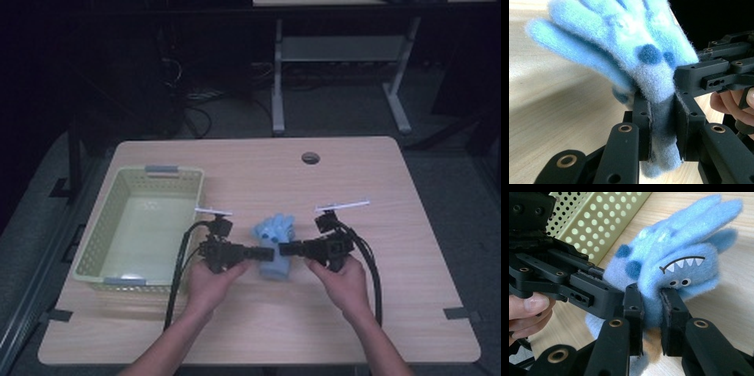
**Question:** How far from the camera would you say the glove at column 653, row 57 is, in centimeters? A rough figure will do. Answer in a sentence.
**Answer:** In camera coordinates, the glove at column 653, row 57 has a depth of 8 cm.

**Question:** Is it point column 521, row 13 or point column 716, row 127 that's farther from the camera? Answer in a sentence.
**Answer:** Between point column 521, row 13 and point column 716, row 127, the object deeper in the scene is point column 521, row 13.

**Question:** Roughly how far is point column 549, row 107 from the glove at column 653, row 57 in the actual scene, in centimeters? A rough figure will do. Answer in a sentence.
**Answer:** Point column 549, row 107 and the glove at column 653, row 57 sit about 10 cm from each other.

